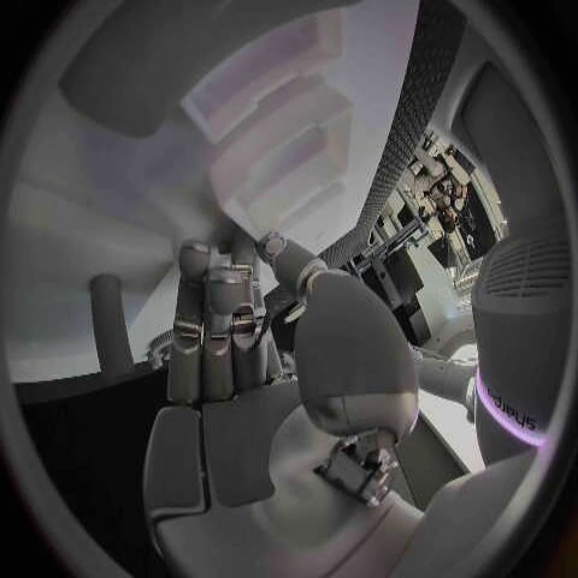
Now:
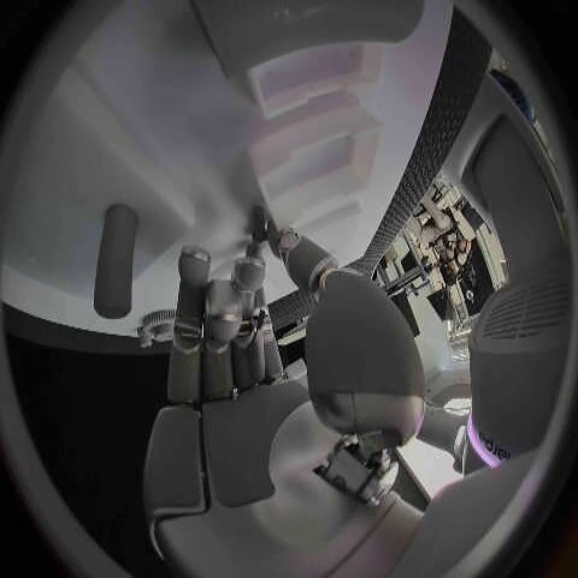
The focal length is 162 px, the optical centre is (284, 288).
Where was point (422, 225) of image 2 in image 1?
[415, 175]
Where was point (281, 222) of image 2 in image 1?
[263, 225]
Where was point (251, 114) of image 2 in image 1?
[201, 139]
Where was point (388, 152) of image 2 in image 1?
[366, 124]
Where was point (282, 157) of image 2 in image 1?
[244, 173]
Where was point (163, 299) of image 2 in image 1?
[166, 322]
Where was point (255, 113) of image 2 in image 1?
[206, 136]
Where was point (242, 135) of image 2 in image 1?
[198, 162]
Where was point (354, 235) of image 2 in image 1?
[342, 211]
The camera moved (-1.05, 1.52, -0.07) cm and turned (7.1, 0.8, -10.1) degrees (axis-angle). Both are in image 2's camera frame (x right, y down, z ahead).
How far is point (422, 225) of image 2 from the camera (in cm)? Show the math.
In image 1: (415, 175)
Lens distortion: too large to triangulate
Estimated depth ≈ 179.1 cm
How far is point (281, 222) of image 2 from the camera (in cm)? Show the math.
In image 1: (263, 225)
Lens distortion: too large to triangulate
Estimated depth ≈ 11.2 cm
